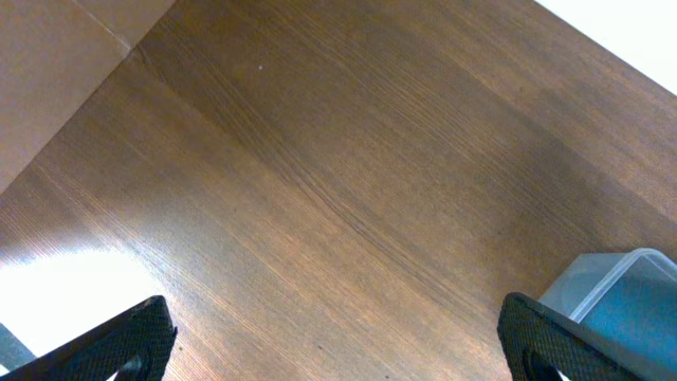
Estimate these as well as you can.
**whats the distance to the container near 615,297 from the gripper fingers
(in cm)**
about 44.9 cm

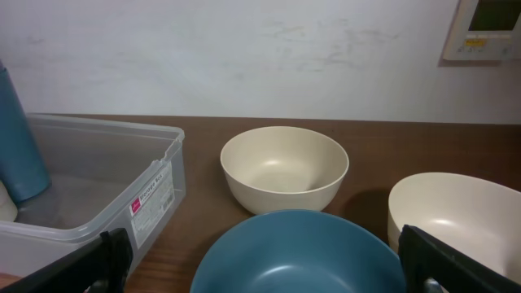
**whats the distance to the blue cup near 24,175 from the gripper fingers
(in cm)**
about 41.7 cm

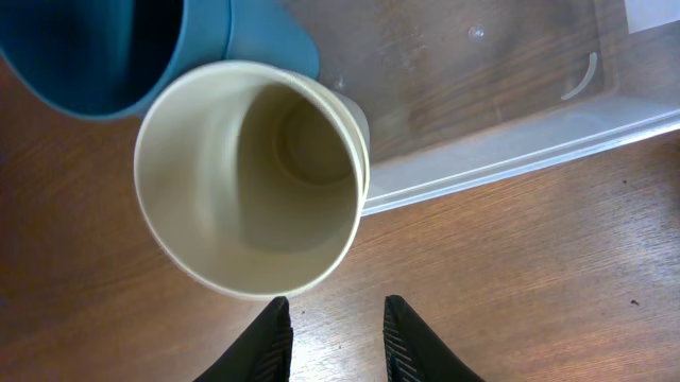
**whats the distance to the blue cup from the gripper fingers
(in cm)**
about 15.6 cm

